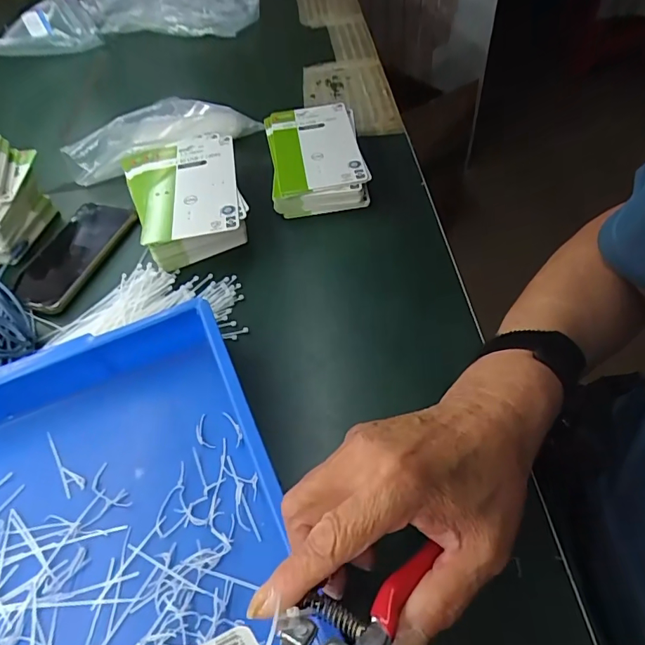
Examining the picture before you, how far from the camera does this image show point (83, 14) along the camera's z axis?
971 millimetres

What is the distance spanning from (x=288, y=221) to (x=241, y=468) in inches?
11.57

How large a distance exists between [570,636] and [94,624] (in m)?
0.308

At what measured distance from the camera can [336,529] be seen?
21.2 centimetres

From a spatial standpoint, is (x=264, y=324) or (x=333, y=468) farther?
(x=264, y=324)

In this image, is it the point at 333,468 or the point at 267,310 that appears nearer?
the point at 333,468

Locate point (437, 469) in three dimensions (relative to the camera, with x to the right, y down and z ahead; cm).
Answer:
(5.4, 7.0, 22.1)

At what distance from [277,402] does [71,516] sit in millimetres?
171

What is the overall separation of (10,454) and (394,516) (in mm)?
326

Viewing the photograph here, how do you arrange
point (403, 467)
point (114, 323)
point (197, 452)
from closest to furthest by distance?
1. point (403, 467)
2. point (197, 452)
3. point (114, 323)

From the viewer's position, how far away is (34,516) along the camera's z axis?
1.110ft

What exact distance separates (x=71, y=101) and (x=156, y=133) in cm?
68.7

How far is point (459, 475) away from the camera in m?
0.224

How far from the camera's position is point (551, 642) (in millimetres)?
312

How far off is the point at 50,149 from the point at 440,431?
1.427 meters

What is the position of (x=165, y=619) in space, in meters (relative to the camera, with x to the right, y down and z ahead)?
(-0.097, 0.183, 0.289)

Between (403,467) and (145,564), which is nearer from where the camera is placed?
(403,467)

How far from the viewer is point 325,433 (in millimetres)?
377

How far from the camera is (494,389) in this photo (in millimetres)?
277

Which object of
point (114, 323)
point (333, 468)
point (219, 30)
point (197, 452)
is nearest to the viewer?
point (333, 468)

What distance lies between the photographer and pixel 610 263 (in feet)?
1.122

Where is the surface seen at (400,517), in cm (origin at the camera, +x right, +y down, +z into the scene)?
(3.6, 8.9, 21.2)

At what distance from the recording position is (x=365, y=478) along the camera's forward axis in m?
0.226
